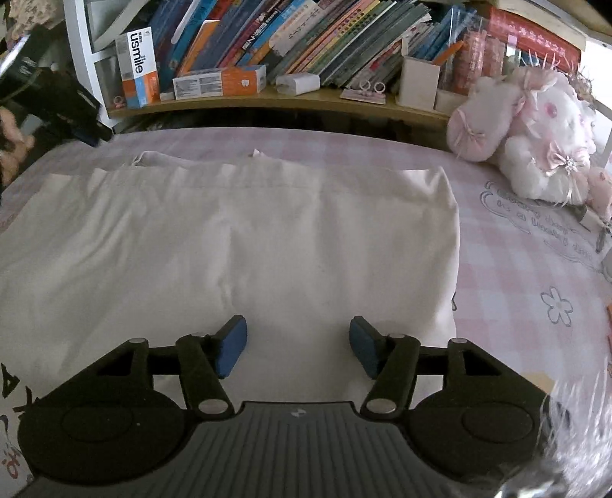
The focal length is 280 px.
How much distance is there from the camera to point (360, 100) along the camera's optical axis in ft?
1.165

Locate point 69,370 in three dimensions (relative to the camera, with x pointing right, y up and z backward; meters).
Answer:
(-0.156, -0.080, -0.137)

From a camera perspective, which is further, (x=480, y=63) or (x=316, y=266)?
(x=480, y=63)

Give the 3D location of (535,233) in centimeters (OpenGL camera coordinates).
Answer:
(25.8, 2.3, -22.6)

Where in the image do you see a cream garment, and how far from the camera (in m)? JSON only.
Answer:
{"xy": [237, 245], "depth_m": 0.216}

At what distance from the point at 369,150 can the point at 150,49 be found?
40.6 cm

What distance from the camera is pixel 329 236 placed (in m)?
0.212

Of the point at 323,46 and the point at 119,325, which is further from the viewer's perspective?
the point at 323,46

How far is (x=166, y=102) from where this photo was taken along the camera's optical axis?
392mm

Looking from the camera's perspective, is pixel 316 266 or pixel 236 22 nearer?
pixel 316 266

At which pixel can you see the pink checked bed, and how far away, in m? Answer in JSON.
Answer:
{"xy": [516, 268], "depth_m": 0.196}

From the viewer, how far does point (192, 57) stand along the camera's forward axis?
38.4cm

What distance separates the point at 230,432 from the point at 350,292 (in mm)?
140

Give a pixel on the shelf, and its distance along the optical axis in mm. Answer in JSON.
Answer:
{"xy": [267, 102], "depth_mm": 372}

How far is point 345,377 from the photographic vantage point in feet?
0.453

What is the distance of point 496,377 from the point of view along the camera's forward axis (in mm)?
57

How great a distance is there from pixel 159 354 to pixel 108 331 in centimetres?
11.7

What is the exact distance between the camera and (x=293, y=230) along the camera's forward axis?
221 millimetres

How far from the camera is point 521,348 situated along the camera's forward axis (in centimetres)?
14.7

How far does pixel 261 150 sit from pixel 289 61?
19.2 centimetres
